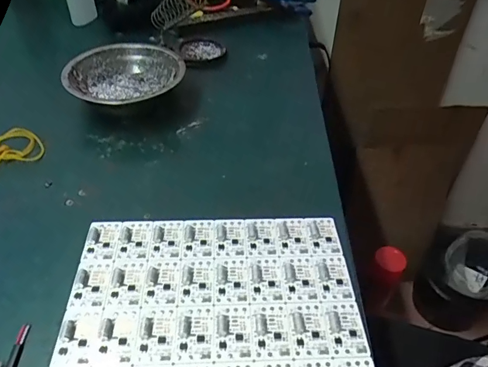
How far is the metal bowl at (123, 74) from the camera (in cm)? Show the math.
Opposite edges: (61, 82), (185, 65)
True span: about 14.1 cm
Span in the image = sqrt((185 - 61)^2 + (82 - 65)^2) = 125 px
Focal length: about 410 px
Depth = focal length * true span / span in the image = 410 * 14.1 / 125 = 46.2 cm
